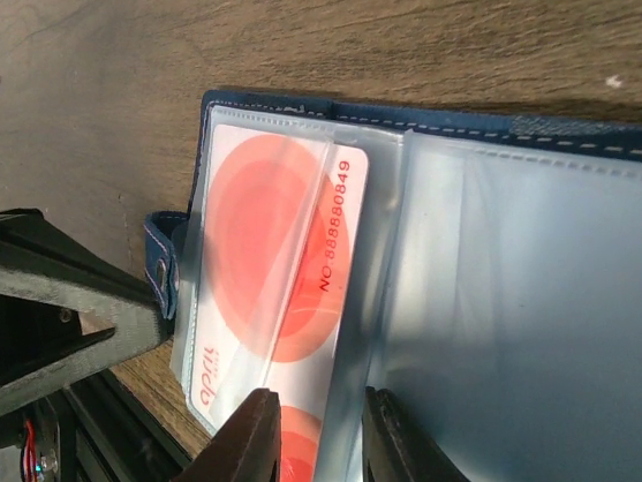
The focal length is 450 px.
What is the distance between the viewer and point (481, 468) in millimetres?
78

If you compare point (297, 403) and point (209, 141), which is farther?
point (209, 141)

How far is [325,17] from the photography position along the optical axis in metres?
0.11

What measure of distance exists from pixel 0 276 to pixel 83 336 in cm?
3.3

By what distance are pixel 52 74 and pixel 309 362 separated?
0.28 metres

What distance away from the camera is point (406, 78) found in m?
0.09

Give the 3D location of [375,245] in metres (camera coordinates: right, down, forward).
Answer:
(0.011, 0.001, 0.089)

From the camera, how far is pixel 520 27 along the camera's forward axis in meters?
0.07

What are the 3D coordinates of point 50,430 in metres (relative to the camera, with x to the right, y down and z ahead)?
(-0.180, 0.126, 0.290)

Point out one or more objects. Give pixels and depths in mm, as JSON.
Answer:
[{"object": "white credit card", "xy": [284, 242], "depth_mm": 102}]

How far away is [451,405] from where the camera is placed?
8.1cm

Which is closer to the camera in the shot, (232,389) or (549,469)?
(549,469)

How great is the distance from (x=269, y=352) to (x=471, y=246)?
57 millimetres

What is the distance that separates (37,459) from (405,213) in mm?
361

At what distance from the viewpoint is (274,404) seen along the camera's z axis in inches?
3.50

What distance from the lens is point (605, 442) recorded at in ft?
0.21

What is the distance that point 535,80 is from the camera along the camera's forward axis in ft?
0.24

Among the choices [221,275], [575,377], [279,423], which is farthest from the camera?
[221,275]
